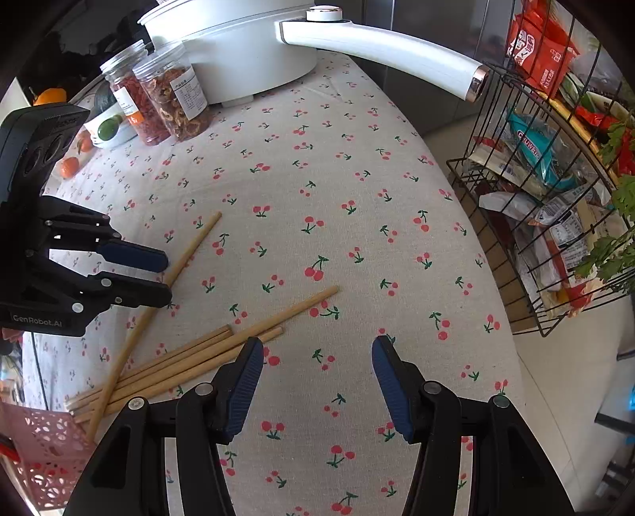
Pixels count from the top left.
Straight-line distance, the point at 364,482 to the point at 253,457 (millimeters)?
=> Roughly 68 millimeters.
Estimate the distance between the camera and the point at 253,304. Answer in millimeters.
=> I'd estimate 152 millimeters.
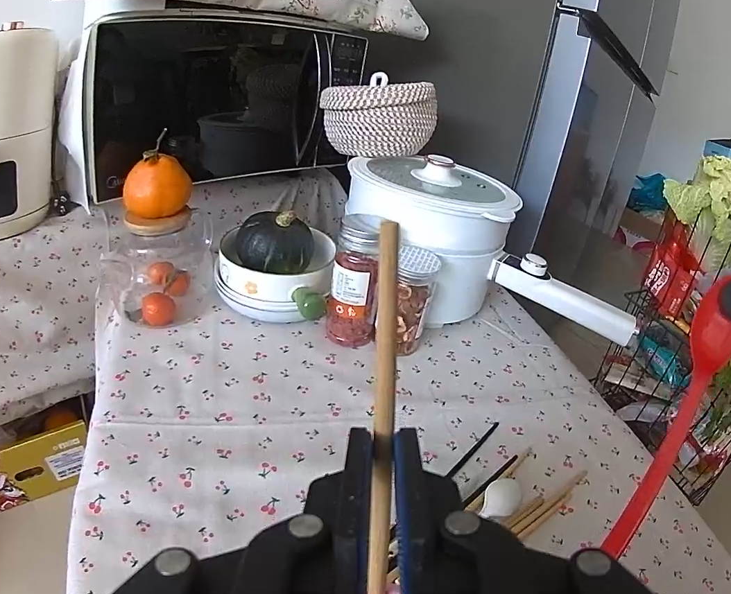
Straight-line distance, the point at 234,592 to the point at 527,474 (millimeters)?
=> Roughly 384 millimeters.
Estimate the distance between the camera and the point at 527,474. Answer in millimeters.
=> I'd estimate 370 millimeters.
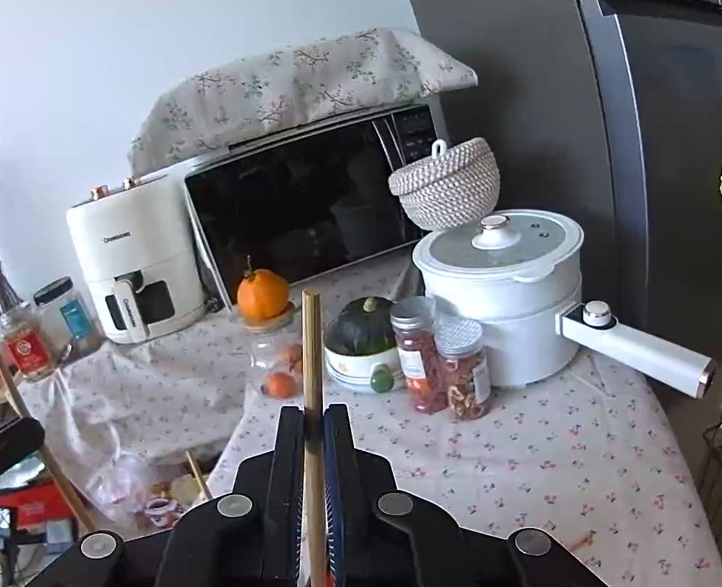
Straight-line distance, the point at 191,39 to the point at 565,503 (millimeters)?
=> Roughly 1098 millimeters.
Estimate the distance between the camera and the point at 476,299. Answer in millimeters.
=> I'd estimate 510 millimeters.
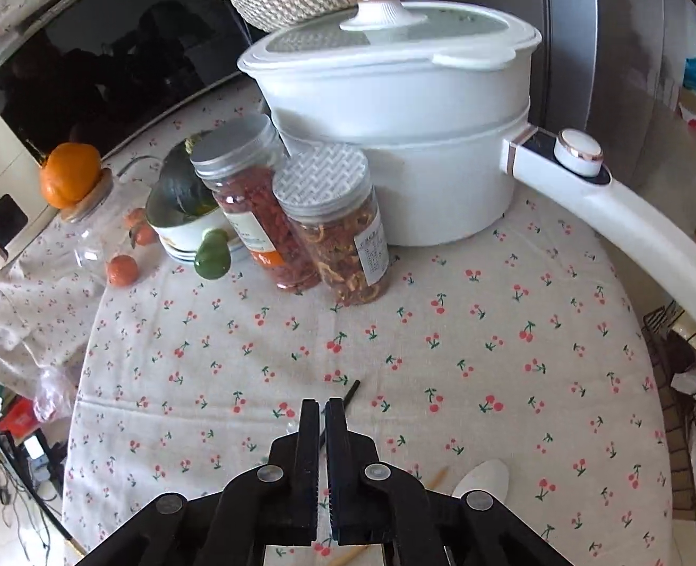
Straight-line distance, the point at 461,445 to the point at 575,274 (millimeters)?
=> Roughly 178 millimeters.
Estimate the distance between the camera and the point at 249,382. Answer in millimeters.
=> I'd estimate 244 millimeters.
